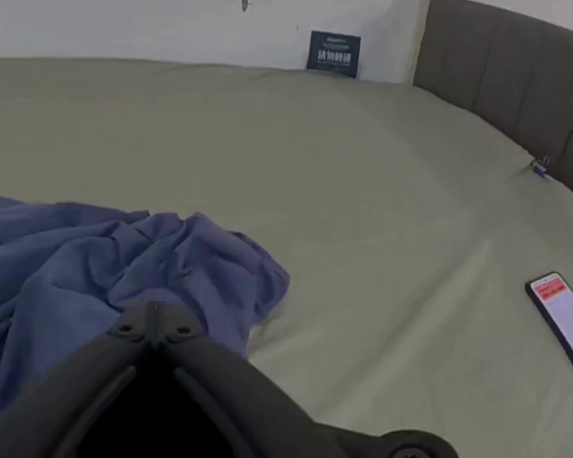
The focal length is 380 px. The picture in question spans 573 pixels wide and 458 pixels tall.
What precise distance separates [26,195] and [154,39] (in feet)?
2.547

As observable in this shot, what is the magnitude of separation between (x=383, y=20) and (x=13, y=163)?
3.758 feet

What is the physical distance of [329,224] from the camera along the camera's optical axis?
45.6 cm

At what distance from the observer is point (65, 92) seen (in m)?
0.622

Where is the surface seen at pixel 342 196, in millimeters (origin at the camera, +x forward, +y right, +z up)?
(511, 75, 41)

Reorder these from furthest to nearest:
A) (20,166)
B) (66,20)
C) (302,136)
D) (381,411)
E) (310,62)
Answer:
(310,62)
(66,20)
(302,136)
(20,166)
(381,411)

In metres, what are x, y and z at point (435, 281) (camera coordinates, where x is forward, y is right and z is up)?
(0.414, 0.169, -0.063)

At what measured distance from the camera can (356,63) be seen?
1.157 m

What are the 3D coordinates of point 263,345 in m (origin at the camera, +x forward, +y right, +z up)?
(0.307, -0.015, -0.096)

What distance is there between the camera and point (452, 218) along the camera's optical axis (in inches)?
20.34

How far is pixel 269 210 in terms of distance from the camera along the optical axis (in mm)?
454

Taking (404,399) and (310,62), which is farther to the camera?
(310,62)

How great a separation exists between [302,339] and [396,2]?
1151mm

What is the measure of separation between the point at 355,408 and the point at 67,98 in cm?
68.9

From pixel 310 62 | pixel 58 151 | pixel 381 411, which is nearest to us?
pixel 381 411

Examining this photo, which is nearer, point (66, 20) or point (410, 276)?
point (410, 276)

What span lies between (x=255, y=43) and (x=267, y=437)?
1.132m

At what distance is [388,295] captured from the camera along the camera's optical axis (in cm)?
38.4

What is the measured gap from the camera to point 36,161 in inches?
16.30

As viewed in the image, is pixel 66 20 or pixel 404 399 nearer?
pixel 404 399

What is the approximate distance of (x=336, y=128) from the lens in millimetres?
702

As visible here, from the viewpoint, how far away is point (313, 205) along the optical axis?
0.482 m

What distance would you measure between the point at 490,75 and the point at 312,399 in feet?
2.881
